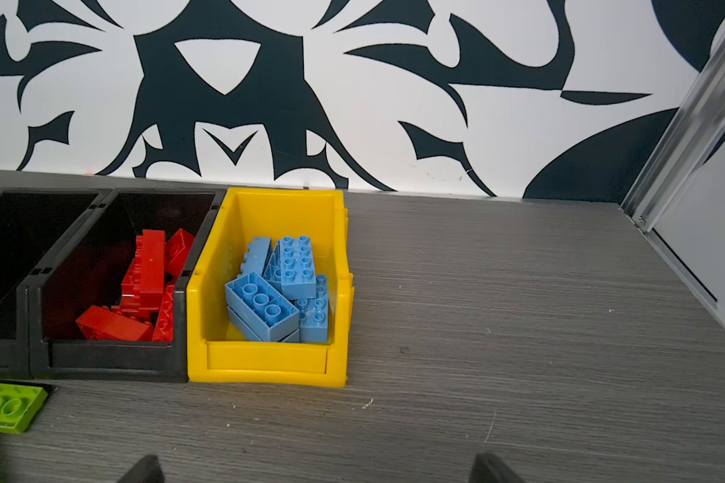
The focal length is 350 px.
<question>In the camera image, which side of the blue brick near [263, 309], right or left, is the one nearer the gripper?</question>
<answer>right</answer>
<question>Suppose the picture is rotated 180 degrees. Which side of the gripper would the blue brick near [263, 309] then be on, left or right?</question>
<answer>right</answer>
